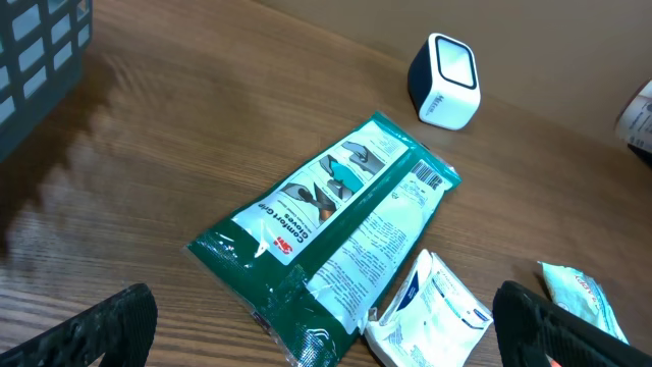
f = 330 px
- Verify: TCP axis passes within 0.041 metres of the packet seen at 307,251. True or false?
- false
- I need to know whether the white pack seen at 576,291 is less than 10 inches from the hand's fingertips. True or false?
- false
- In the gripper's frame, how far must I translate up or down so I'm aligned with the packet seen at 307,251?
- The gripper's vertical error to the packet seen at 307,251, expressed in its own frame, is 9.7 centimetres down.
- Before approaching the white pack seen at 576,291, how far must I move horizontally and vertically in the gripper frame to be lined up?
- Move the gripper 26.0 centimetres right and 17.7 centimetres down.
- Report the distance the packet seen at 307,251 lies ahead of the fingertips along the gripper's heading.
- Around 14.9 centimetres forward.
